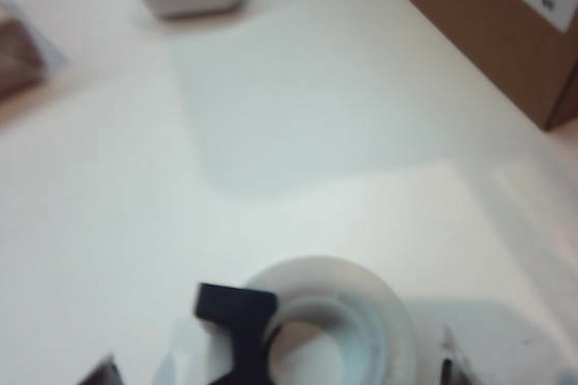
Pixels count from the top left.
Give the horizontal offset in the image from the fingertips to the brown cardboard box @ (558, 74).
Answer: right: 79 mm
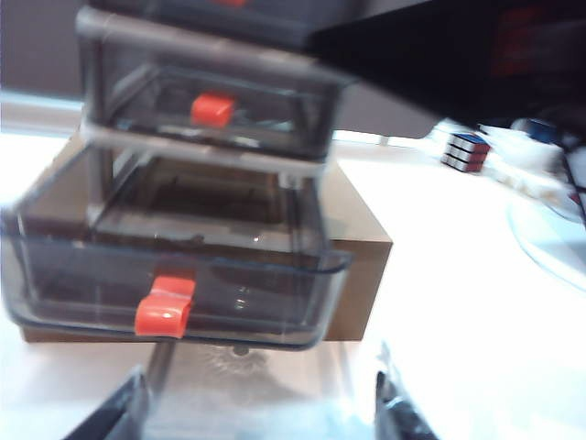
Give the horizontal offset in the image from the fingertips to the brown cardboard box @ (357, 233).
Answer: right: 47 mm
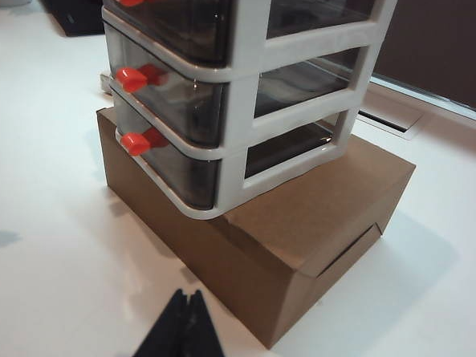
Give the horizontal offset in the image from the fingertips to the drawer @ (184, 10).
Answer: left: 13 mm
